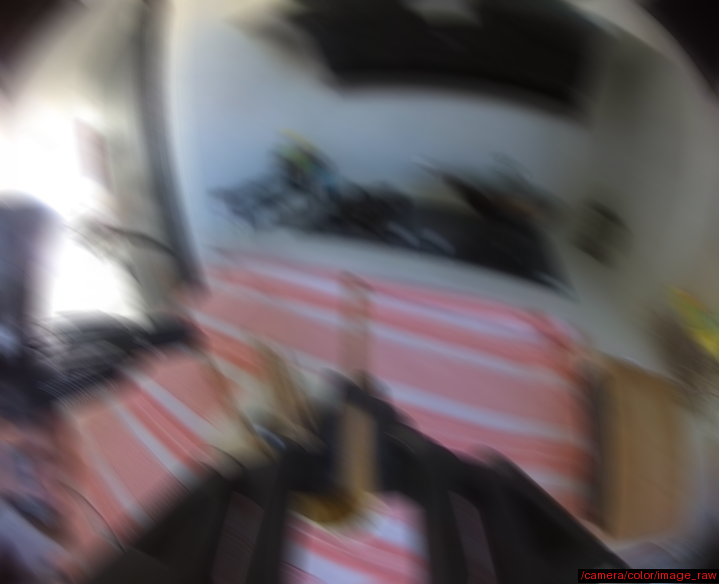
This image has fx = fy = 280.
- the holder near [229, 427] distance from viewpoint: 23.3 centimetres
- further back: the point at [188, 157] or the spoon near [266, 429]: the point at [188, 157]
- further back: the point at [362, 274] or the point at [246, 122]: the point at [246, 122]
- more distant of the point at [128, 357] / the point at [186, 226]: the point at [186, 226]
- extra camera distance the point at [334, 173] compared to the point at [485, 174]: 48.1 centimetres
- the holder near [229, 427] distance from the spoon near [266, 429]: 4.4 centimetres
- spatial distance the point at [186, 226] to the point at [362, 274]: 55.9 centimetres
